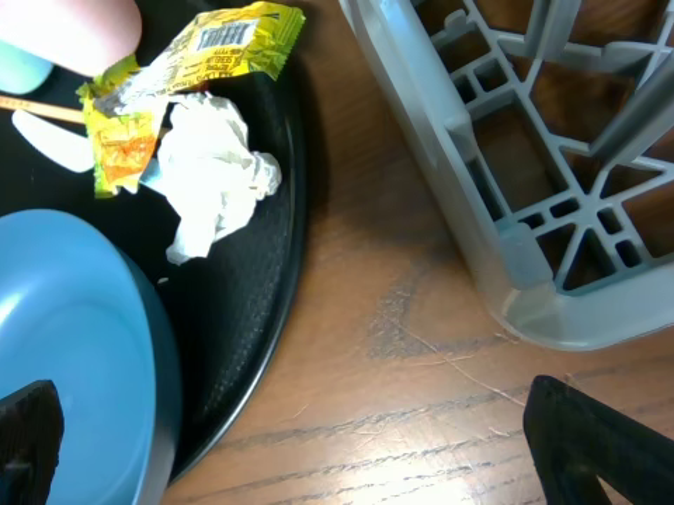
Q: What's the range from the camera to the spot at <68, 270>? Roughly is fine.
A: 254 mm
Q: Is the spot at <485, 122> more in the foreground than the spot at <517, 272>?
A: Nope
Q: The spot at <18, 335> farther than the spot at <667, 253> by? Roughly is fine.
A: 76 mm
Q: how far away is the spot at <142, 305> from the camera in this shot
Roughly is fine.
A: 190 mm
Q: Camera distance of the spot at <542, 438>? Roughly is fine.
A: 94 mm
